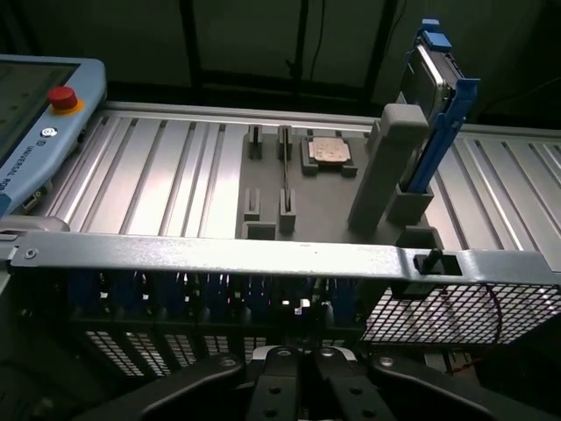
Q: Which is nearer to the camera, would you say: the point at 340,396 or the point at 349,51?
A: The point at 340,396
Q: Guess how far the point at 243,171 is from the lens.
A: 0.420 m
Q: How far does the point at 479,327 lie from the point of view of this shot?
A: 0.218 m
